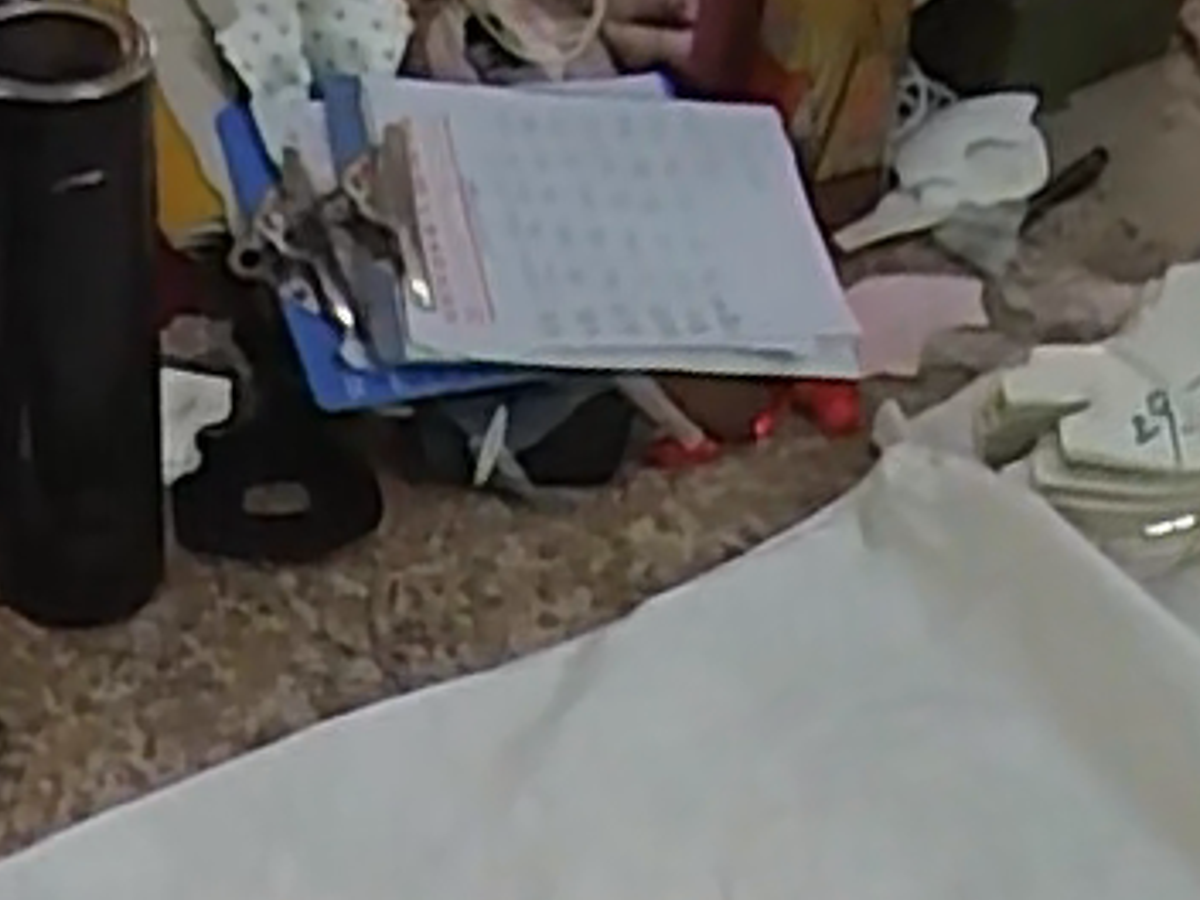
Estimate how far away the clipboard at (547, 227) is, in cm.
83.4
